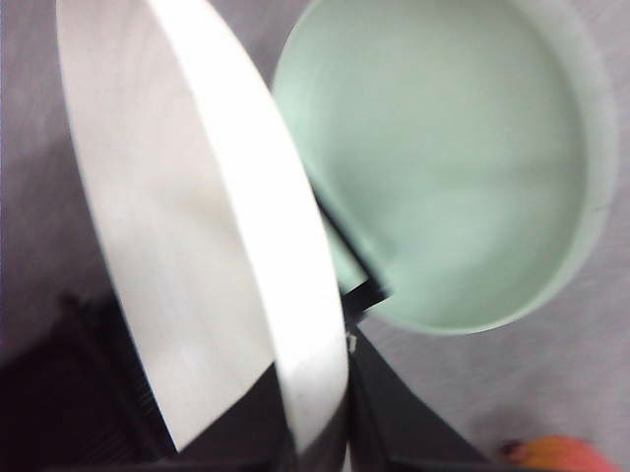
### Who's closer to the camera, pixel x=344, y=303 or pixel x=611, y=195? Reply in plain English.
Between pixel x=344, y=303 and pixel x=611, y=195, the one more in the foreground is pixel x=344, y=303.

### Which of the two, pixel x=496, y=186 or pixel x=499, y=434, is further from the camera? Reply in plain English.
In terms of distance to the camera, between pixel x=496, y=186 and pixel x=499, y=434 the larger belongs to pixel x=499, y=434.

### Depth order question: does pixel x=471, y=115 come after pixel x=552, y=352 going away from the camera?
nope

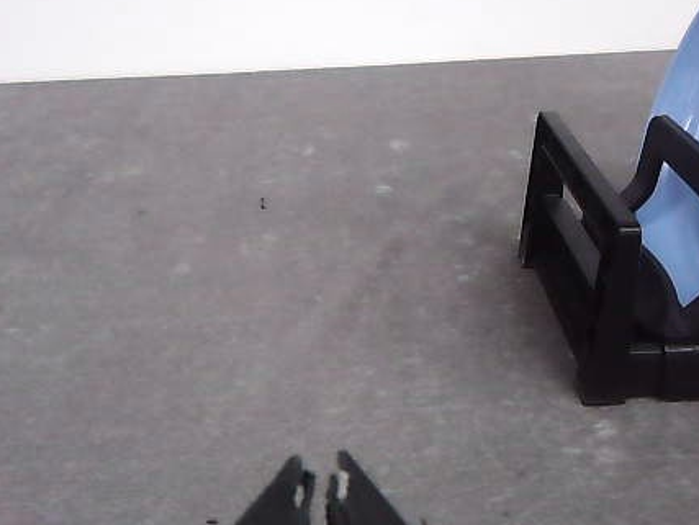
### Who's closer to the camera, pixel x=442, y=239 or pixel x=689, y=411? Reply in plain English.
Between pixel x=442, y=239 and pixel x=689, y=411, the one more in the foreground is pixel x=689, y=411.

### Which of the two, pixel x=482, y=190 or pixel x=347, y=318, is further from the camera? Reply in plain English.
In terms of distance to the camera, between pixel x=482, y=190 and pixel x=347, y=318 the larger belongs to pixel x=482, y=190.

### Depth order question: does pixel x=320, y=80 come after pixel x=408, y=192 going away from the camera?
yep

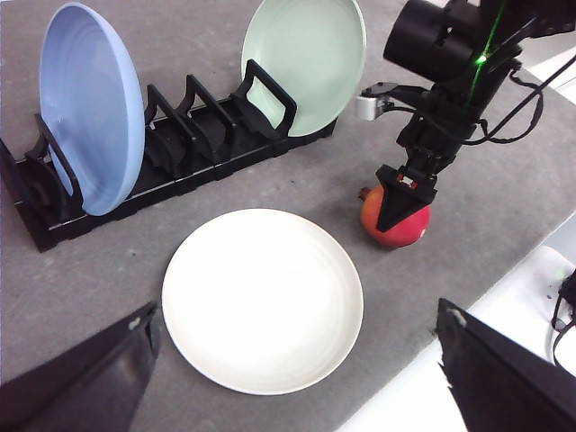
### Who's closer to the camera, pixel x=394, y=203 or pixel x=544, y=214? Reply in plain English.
Between pixel x=394, y=203 and pixel x=544, y=214, the one more in the foreground is pixel x=394, y=203.

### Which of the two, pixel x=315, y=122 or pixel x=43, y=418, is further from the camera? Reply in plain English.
In terms of distance to the camera, between pixel x=315, y=122 and pixel x=43, y=418 the larger belongs to pixel x=315, y=122.

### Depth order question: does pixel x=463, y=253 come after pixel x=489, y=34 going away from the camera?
yep

